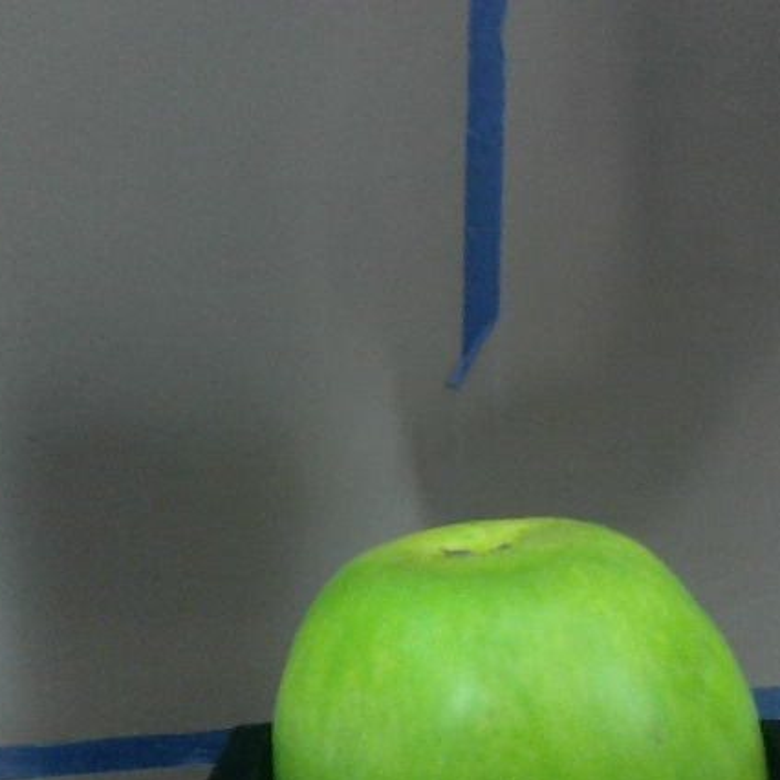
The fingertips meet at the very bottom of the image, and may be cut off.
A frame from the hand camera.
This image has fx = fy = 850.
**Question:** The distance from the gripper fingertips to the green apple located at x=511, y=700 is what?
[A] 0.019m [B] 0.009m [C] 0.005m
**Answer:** A

